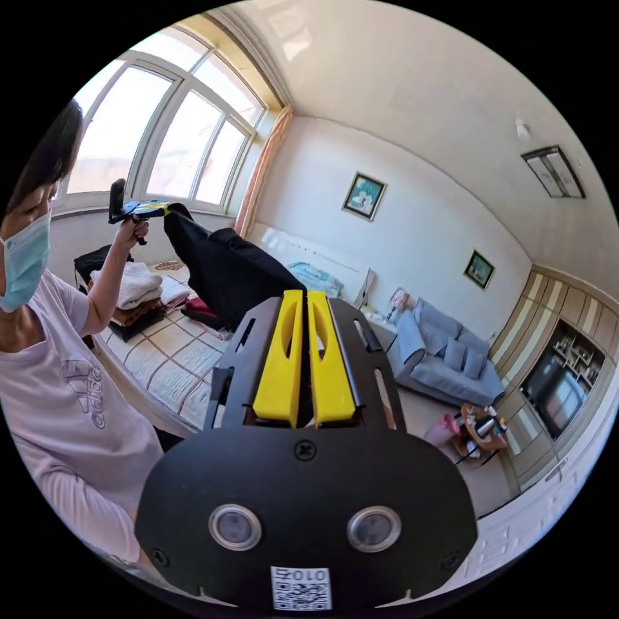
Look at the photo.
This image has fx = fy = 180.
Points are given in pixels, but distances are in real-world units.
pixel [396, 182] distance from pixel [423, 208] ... 0.57 m
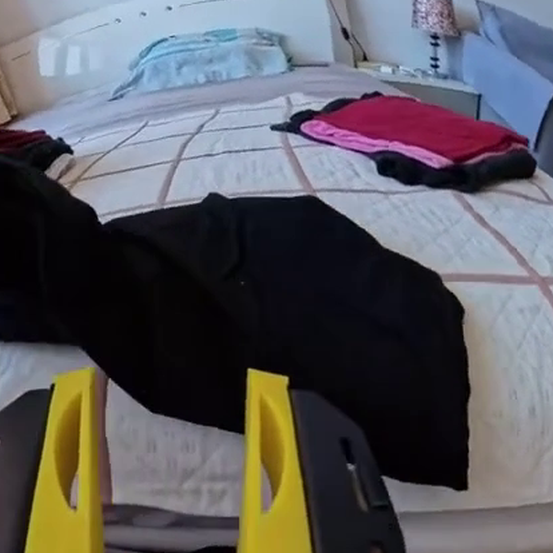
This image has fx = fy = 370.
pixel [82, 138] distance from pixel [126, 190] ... 0.66 m
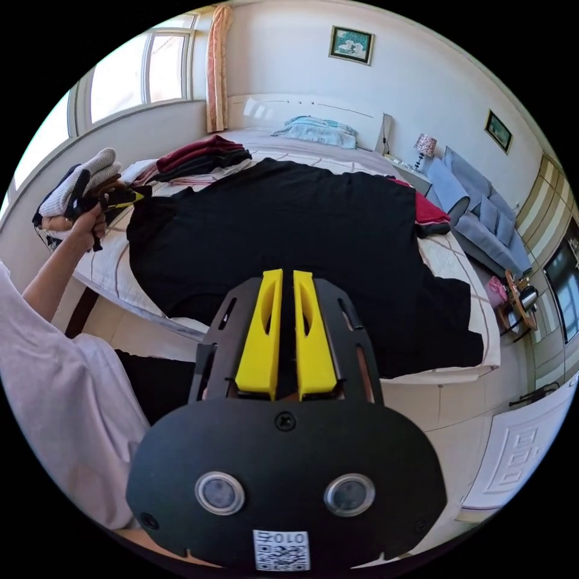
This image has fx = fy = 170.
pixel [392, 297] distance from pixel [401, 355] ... 0.11 m
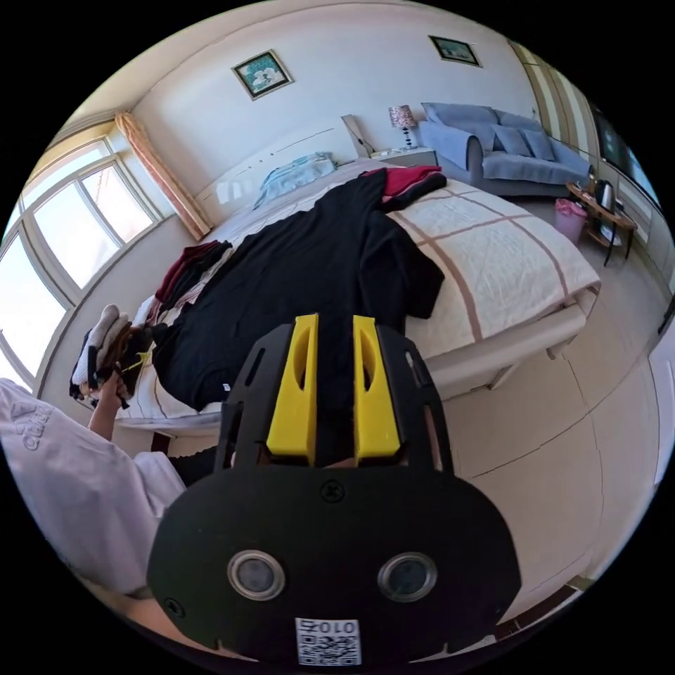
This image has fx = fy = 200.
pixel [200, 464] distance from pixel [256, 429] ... 0.44 m
